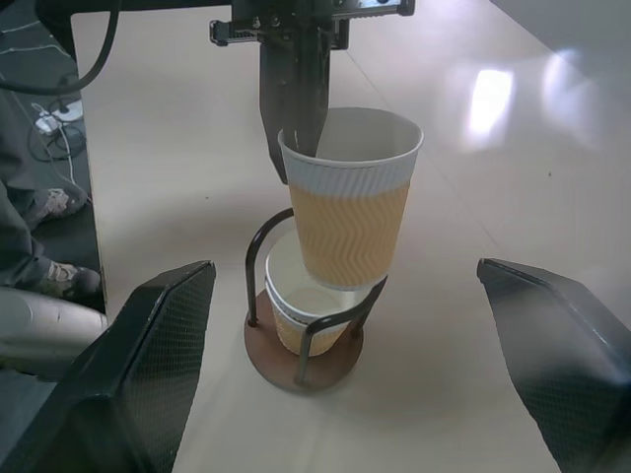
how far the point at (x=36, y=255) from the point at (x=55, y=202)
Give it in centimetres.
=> 21.0
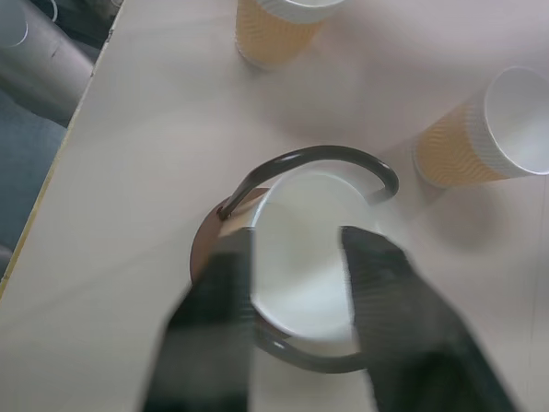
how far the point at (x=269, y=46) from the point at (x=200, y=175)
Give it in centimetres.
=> 10.2
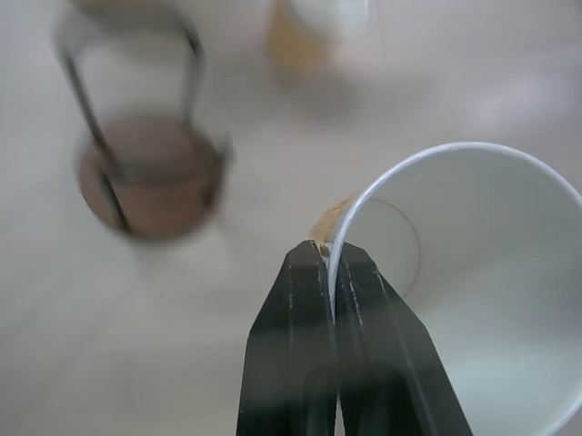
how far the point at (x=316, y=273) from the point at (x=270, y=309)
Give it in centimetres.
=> 1.2
